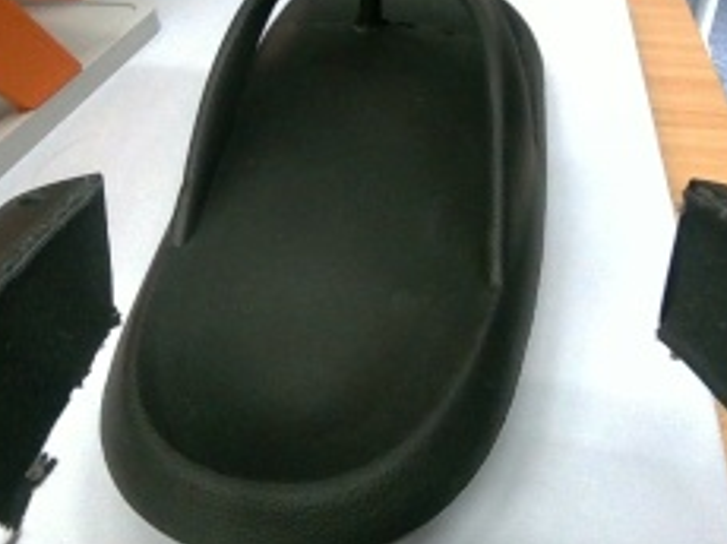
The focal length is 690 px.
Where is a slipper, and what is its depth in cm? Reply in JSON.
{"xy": [320, 349], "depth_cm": 15.2}
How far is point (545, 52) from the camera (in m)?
0.312
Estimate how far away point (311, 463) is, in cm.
12.6
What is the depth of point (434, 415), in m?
0.132
